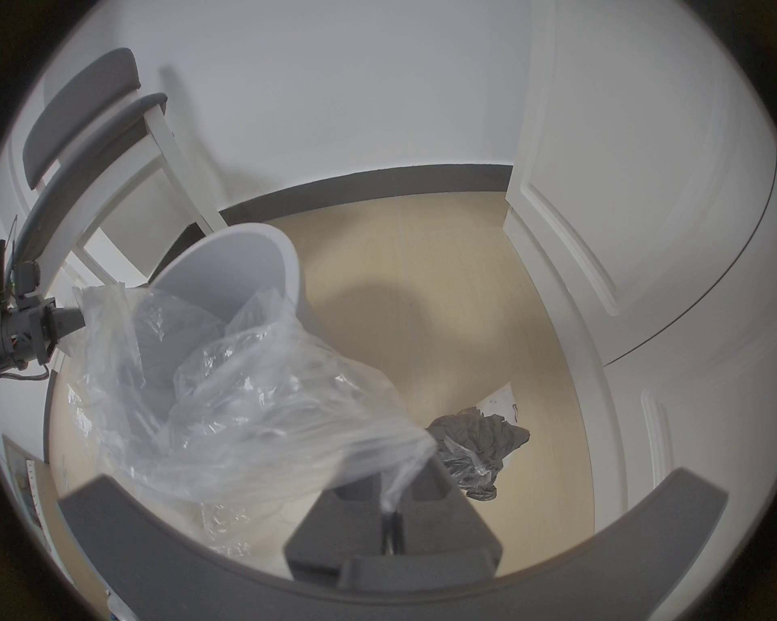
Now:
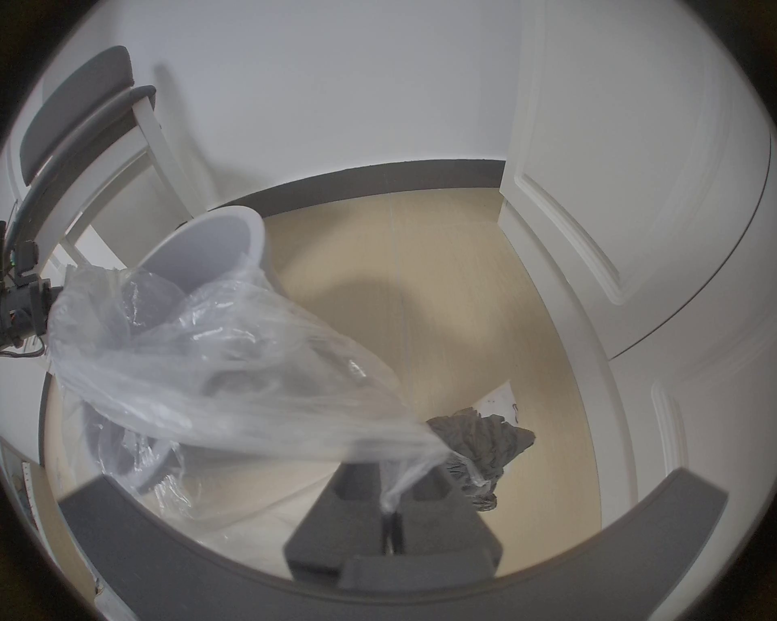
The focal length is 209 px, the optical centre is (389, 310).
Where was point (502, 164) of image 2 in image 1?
[509, 169]
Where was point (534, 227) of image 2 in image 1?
[538, 236]
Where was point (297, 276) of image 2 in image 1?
[309, 279]
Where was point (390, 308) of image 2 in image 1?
[399, 311]
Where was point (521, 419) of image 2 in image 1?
[520, 418]
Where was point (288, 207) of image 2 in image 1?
[297, 209]
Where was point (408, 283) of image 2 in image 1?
[417, 288]
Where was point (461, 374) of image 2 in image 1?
[465, 375]
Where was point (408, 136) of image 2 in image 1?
[416, 141]
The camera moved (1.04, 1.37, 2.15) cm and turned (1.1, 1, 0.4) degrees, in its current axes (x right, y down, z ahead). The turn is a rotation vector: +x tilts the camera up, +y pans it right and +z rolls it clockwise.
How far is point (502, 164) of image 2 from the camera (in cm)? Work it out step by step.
Same point in image 1: (509, 169)
Lens distortion: too large to triangulate
Estimated depth ≈ 50.4 cm
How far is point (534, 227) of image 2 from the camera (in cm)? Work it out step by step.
Same point in image 1: (538, 236)
Lens distortion: too large to triangulate
Estimated depth ≈ 30.3 cm
